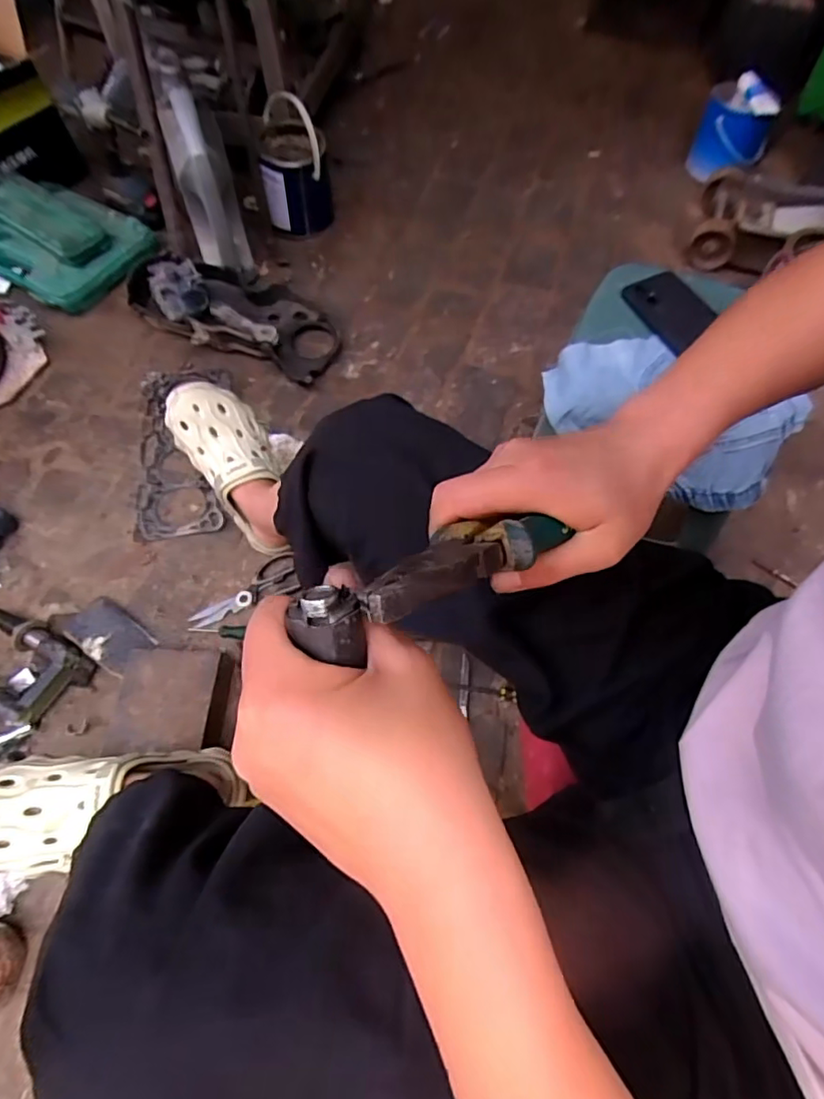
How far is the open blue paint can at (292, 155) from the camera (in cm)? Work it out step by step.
Endpoints: (282, 90), (304, 237)
True size ≈ 29.1 cm
Size in the image = √((304 - 282)² + (237 - 90)²) = 149 px
Focal length ≈ 570 px
Depth = focal length × true size / size in the image = 570 × 29.1 / 149 = 111.3 cm
